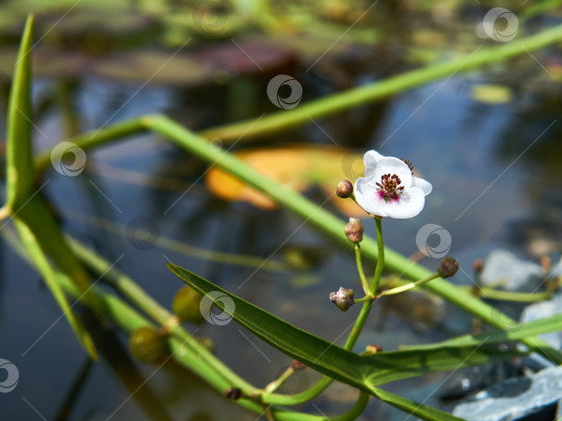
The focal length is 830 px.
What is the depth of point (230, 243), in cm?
40.7
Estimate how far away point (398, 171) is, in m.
0.230
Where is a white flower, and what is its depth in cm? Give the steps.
Location: (390, 188)
Opposite edges: (364, 174), (424, 205)
Size in pixels = √((424 − 364)² + (205 − 174)²) = 68 px
True size ≈ 1.8 cm
Distance = focal length × true size / size in pixels = 830 × 1.8 / 68 = 22.0 cm
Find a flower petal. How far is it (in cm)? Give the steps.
Location: (406, 203)
Opposite edges: (385, 215), (424, 194)
Size in pixels = √((424 − 385)² + (215 − 194)²) = 44 px
True size ≈ 1.2 cm
Distance = focal length × true size / size in pixels = 830 × 1.2 / 44 = 22.6 cm
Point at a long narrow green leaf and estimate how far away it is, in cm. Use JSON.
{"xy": [335, 361], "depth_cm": 23.3}
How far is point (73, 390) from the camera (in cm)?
31.0
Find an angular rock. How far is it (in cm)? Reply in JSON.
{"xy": [531, 392], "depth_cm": 28.2}
